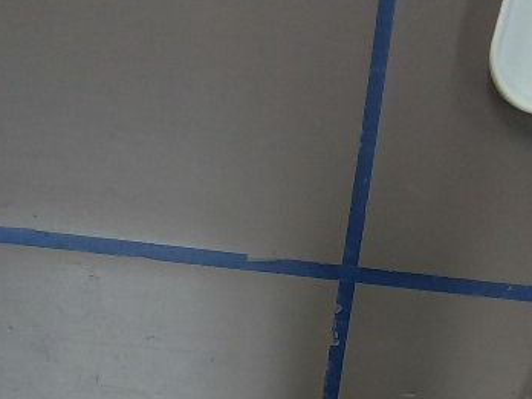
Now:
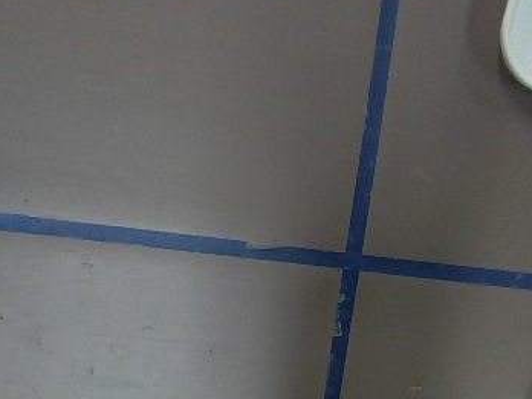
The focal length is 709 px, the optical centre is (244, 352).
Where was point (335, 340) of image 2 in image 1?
[332, 349]
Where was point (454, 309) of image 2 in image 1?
[447, 319]
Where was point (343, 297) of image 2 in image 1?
[340, 308]
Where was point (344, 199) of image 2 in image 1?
[341, 214]
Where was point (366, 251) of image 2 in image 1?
[361, 263]
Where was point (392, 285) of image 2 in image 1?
[387, 296]
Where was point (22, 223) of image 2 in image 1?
[31, 237]
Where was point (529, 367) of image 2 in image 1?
[520, 375]
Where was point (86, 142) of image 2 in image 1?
[93, 160]
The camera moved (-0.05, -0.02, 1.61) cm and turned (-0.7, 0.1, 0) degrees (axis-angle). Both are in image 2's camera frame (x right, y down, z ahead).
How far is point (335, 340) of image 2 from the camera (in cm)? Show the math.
Match in image 1: (332, 349)
Lens distortion: small
Corrected for the turn = (332, 349) rotated by (0.7, -0.1, 0) degrees = (331, 340)
Disparity in x = 331 - 335 = -4 px, too small to triangulate
Estimated depth ≈ 43.8 cm
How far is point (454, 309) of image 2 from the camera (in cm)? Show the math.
Match in image 1: (447, 319)
Lens distortion: small
Corrected for the turn = (447, 319) rotated by (0.7, -0.1, 0) degrees = (446, 310)
Disparity in x = 446 - 454 = -8 px, too small to triangulate
Estimated depth ≈ 43.4 cm
